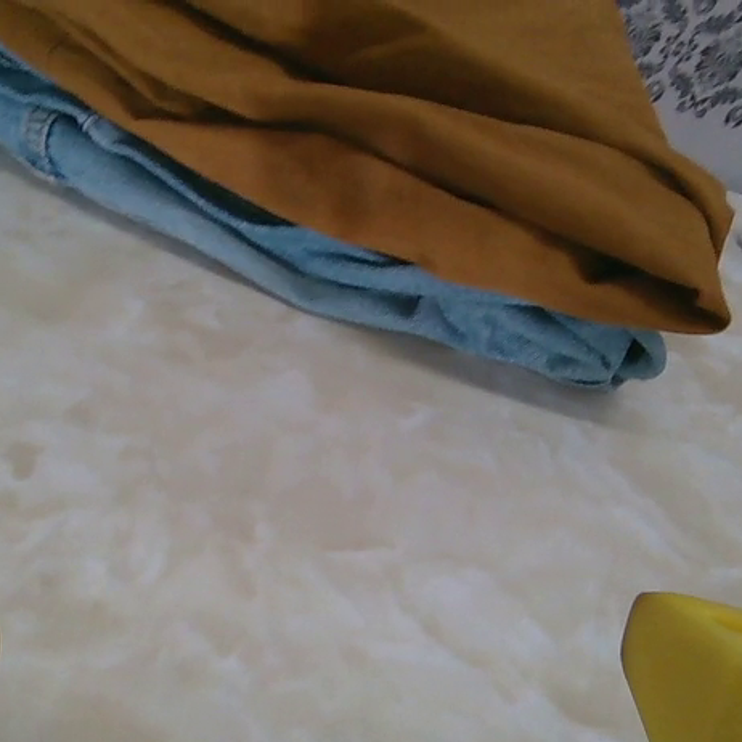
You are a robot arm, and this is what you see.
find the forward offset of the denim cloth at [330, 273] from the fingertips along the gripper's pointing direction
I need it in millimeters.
About 187 mm along the axis.

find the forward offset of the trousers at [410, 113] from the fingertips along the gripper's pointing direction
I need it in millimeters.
About 163 mm along the axis.

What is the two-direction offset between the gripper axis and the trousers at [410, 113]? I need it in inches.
Move the gripper 1.3 in to the right and 2.5 in up.

